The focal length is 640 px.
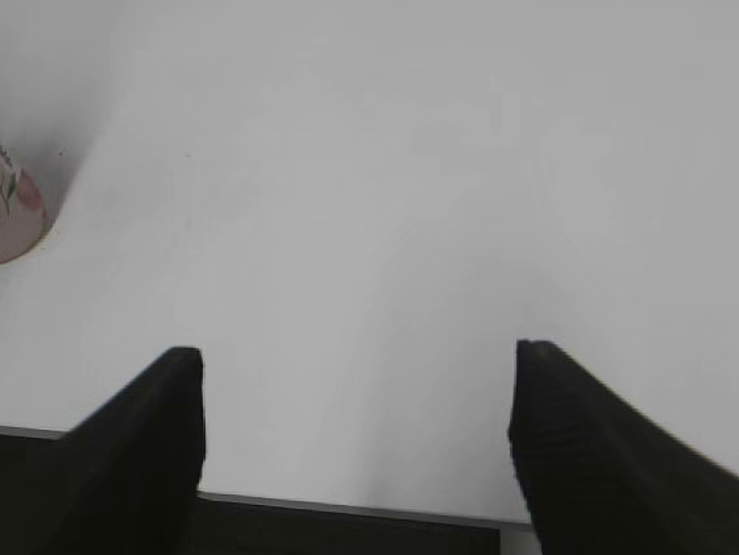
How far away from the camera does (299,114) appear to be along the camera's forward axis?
49.1 centimetres

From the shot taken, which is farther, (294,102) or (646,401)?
(294,102)

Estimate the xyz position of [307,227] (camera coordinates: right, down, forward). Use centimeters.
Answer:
(-4.2, -3.4, 43.3)

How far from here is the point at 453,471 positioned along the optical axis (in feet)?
1.131

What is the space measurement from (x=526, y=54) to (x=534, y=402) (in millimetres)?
470

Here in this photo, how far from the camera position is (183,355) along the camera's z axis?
0.367ft

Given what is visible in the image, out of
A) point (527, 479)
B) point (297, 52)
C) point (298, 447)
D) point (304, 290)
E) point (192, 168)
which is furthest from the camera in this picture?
point (297, 52)

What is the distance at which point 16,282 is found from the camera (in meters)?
0.414

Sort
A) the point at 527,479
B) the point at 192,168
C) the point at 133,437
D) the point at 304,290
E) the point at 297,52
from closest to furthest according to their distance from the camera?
the point at 133,437 < the point at 527,479 < the point at 304,290 < the point at 192,168 < the point at 297,52

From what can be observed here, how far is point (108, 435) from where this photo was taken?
0.087m

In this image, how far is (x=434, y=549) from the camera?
1125 mm

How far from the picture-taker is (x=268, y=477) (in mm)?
345

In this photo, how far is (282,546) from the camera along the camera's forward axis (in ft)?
3.732

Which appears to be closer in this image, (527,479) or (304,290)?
(527,479)

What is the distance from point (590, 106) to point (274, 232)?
0.844 feet

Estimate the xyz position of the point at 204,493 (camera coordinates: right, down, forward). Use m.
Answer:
(-0.086, 0.113, 0.344)

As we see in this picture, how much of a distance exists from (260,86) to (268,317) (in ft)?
0.691

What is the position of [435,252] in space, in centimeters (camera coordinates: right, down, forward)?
(4.3, -1.6, 41.9)

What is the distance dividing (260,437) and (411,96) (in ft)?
0.930

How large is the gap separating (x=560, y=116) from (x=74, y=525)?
47.0 cm

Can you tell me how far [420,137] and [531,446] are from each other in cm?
38.8

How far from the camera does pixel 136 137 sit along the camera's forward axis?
482 millimetres

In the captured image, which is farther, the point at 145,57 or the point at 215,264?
the point at 145,57
